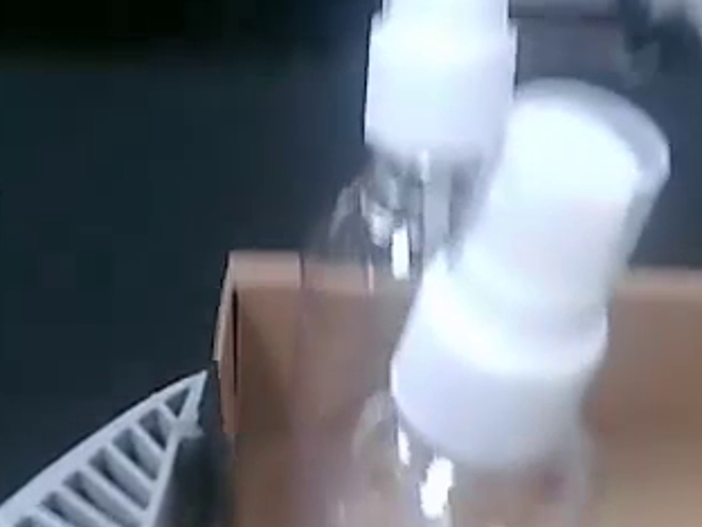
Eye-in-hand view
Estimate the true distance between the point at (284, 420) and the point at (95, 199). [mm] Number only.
115
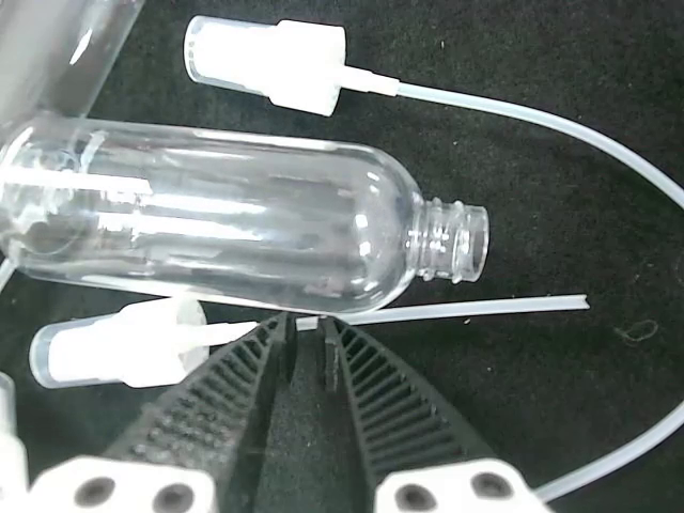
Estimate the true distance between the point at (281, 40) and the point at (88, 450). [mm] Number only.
135
